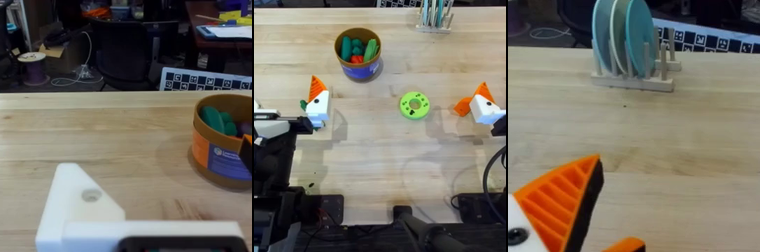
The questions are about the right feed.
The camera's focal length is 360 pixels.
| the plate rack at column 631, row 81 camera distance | 55 cm |
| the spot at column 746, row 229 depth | 33 cm |
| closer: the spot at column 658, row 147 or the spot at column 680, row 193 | The spot at column 680, row 193 |
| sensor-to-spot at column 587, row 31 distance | 177 cm |
